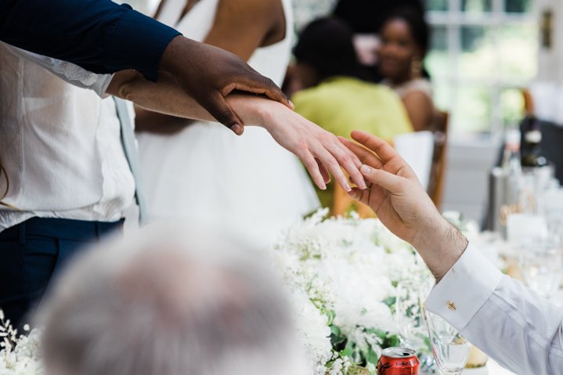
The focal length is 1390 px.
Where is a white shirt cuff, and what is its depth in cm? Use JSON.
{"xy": [464, 288], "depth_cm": 217.1}
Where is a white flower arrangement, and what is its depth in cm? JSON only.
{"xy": [350, 289], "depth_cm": 235.7}
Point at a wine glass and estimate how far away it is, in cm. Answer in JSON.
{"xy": [447, 365], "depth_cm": 216.6}
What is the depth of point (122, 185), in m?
2.482
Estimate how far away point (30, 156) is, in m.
2.371
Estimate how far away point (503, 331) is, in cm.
219.0
